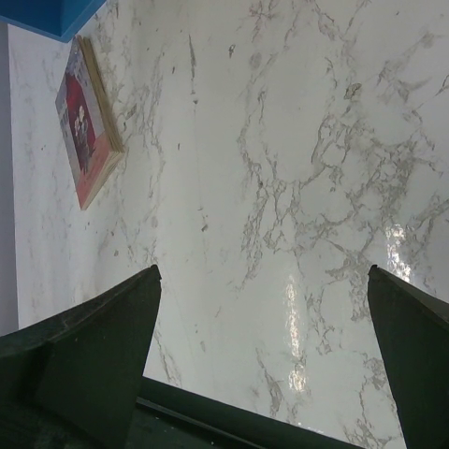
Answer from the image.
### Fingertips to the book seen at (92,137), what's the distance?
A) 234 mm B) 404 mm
B

